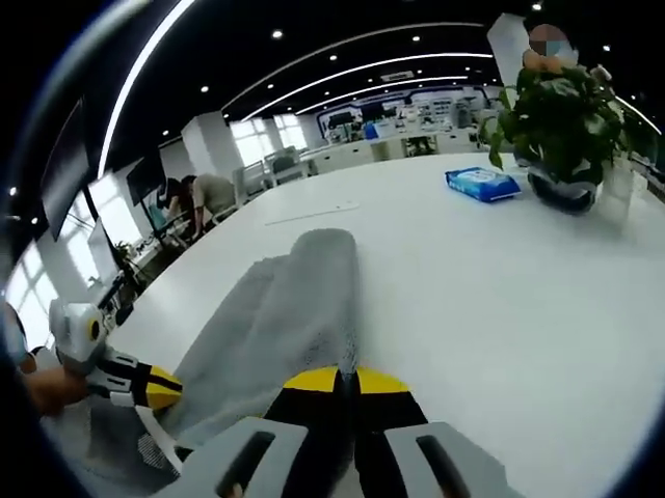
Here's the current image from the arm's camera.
**Which one is closer up, the towel at (286, 311) or the person at (203, 193)?**
towel

**Could you estimate how far the point at (474, 353) is from the camera? Report lengths in cm. Round it. Leave out the unit.**
15

**I need to know which of the point at (254, 253) and the point at (176, 361) is farther from the camera.**
point at (254, 253)

**Given 40 centimetres, is the point at (378, 332) nearer the camera than that?**
Yes.

**Quick check: how far is the point at (157, 256) from the person at (203, 193)? Report lengths in cm. Round it. Leave out the unit.**
78

**Estimate the camera's range to the point at (157, 256). Report lengths in cm. Round it. Leave out the unit.**
159

**Estimate the distance between the camera and the point at (244, 190). Report lengths in cm. Round it. Leave out the unit.**
196

**Tell me the distance between the towel at (286, 311) and the point at (244, 190). Report lengths in cm. Round it. Leave out the unit.**
212

